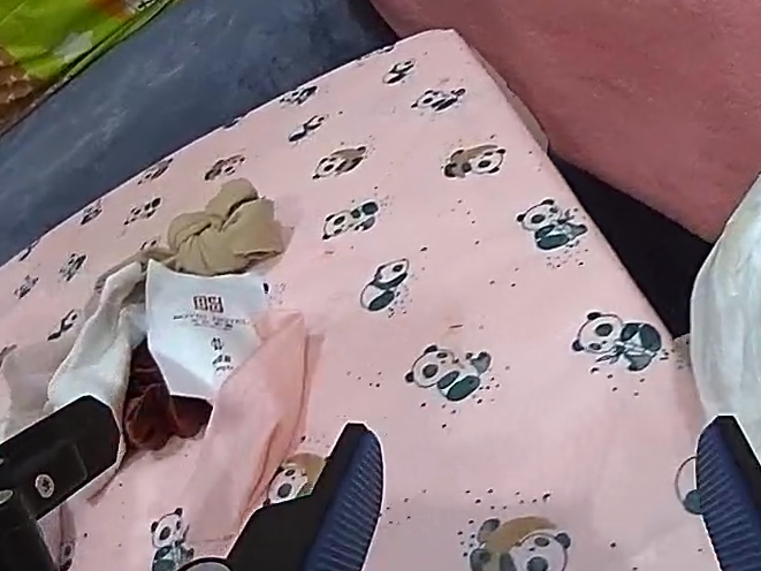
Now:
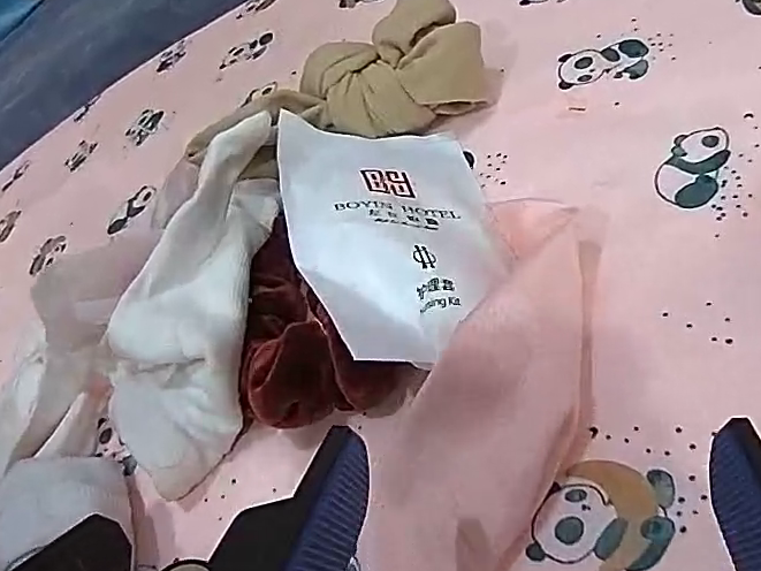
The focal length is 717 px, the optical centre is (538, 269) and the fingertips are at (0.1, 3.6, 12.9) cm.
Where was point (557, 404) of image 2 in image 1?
[272, 420]
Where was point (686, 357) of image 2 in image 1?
[353, 395]
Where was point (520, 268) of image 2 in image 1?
[262, 348]
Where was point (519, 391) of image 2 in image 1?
[253, 414]
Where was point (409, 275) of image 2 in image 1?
[209, 354]
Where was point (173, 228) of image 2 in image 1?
[84, 333]
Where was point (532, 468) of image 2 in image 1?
[259, 456]
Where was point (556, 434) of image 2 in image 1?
[271, 437]
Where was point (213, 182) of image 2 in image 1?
[107, 304]
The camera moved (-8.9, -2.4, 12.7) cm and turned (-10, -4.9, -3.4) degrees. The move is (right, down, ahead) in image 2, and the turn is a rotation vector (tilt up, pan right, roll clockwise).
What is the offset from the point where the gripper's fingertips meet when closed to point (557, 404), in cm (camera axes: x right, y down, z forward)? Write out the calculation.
Same point in image 1: (272, 420)
Lens distortion: too large to triangulate
Depth by eye ≈ 16.0 cm
Right of the camera = (x − centre x) × depth / focal length = (557 − 538) × 16.0 / 717 = 0.4 cm
Down from the camera = (y − centre y) × depth / focal length = (404 − 269) × 16.0 / 717 = 3.0 cm
Offset = (right, down, depth) − fingertips = (0.4, 3.0, 16.0) − (0.1, 3.6, 12.9) = (0.3, -0.6, 3.1) cm
Would closing now pinch that exact spot? no
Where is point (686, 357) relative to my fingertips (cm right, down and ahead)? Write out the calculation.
Same point in image 1: (353, 395)
Lens distortion: small
Without the rotation = (353, 395) rotated by (10, 4.9, 3.4) degrees = (416, 258)
Shift in x = 416 − 686 = -270 px
Pixels from centre = 416 − 538 = -122 px
Depth = (focal length × move right − pixels from centre × move ahead) / shift = (717 × (-8.9) − (-122) × 12.7) / (-270) = (-6381.3 − (-1549.4)) / (-270) = -4831.9 / (-270) = 17.9 cm
Right of the camera = (x − centre x) × depth / focal length = (686 − 538) × 17.9 / 717 = 3.7 cm
Down from the camera = (y − centre y) × depth / focal length = (357 − 269) × 17.9 / 717 = 2.2 cm
Offset = (right, down, depth) − fingertips = (3.7, 2.2, 17.9) − (0.1, 3.6, 12.9) = (3.6, -1.4, 5.0) cm
Would closing now pinch that exact spot? no
